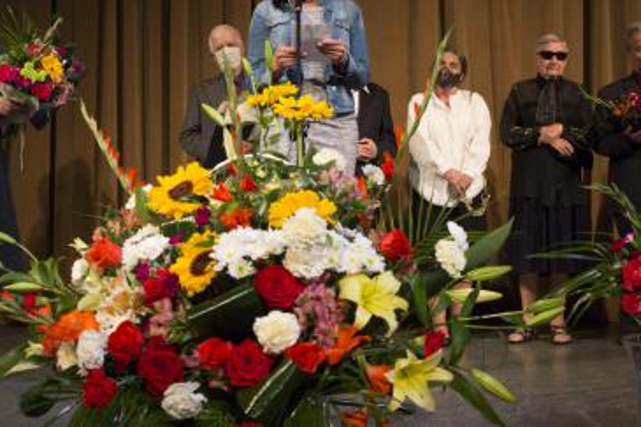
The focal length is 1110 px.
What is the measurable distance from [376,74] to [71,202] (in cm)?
192

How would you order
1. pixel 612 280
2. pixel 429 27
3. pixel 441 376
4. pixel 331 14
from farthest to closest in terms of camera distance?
pixel 429 27 → pixel 331 14 → pixel 612 280 → pixel 441 376

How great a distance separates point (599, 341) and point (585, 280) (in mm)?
2943

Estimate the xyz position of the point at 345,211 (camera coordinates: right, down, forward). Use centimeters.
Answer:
(4, 0, 191)

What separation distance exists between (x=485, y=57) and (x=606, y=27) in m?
0.66

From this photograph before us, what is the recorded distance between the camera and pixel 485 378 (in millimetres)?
1735

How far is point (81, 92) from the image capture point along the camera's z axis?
652 centimetres

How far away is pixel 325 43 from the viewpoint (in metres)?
3.19

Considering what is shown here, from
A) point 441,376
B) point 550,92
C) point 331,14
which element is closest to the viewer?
point 441,376

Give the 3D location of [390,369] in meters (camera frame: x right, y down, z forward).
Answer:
(0.11, 0.24, 1.72)

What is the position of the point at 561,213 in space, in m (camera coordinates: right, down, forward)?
(1.10, 0.00, 5.02)

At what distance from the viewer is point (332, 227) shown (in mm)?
1831

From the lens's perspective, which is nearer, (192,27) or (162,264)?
(162,264)

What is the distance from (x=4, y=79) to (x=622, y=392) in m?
2.24

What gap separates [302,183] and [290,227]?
0.20 m

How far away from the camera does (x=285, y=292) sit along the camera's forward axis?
5.54 feet

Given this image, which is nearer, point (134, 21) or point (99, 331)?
point (99, 331)

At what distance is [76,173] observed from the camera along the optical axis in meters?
6.45

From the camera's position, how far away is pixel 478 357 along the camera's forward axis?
14.8 feet

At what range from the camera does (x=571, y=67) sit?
583cm

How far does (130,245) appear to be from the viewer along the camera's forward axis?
1.83m

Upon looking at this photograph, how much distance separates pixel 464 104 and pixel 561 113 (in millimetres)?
445

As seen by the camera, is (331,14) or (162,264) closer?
(162,264)
